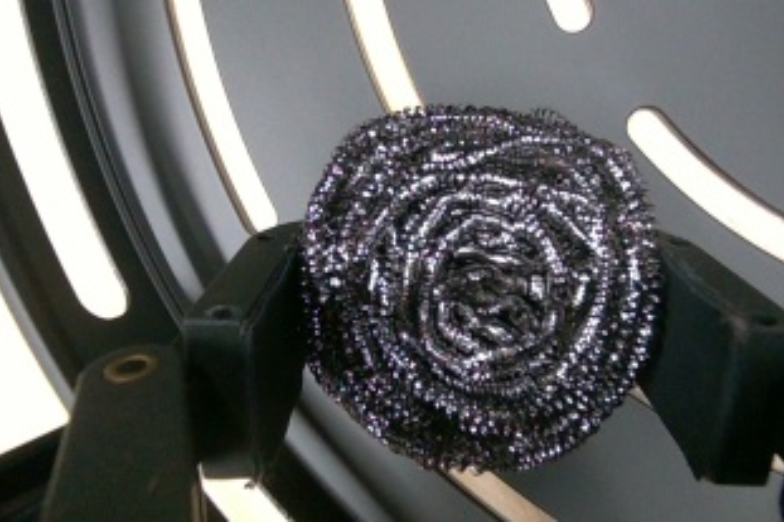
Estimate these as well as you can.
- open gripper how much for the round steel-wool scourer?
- 5.3cm
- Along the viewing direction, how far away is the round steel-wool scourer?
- 7.9cm
